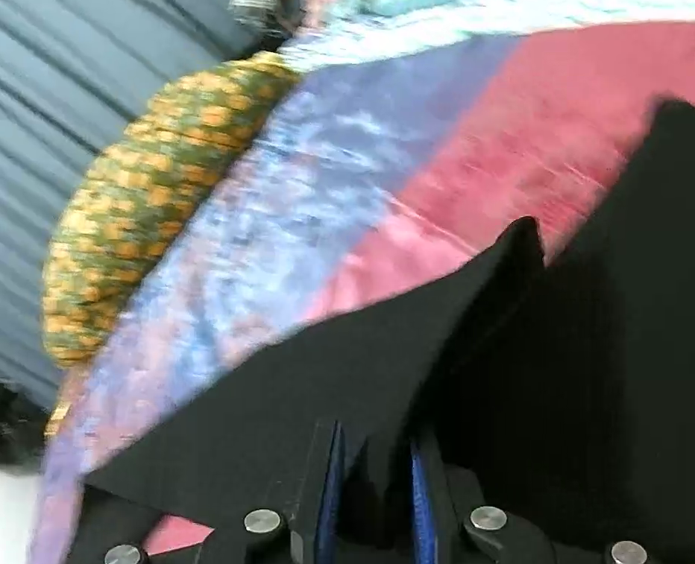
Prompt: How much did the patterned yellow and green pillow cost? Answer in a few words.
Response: Can't tell from the photo.

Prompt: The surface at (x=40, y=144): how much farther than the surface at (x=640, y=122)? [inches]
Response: 68.3 inches

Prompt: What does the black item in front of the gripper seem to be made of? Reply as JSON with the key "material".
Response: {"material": "fabric"}

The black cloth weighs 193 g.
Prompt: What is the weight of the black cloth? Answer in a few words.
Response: 193 g

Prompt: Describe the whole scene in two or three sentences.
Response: A gripper at the bottom of the view is at a piece of black cloth, which is raised into a fold. Behind it is a colourful surface covered in pink, purple and blue fabric, with a green and yellow patterned pillow at its edge. Grey pleated material hangs in the upper left corner.

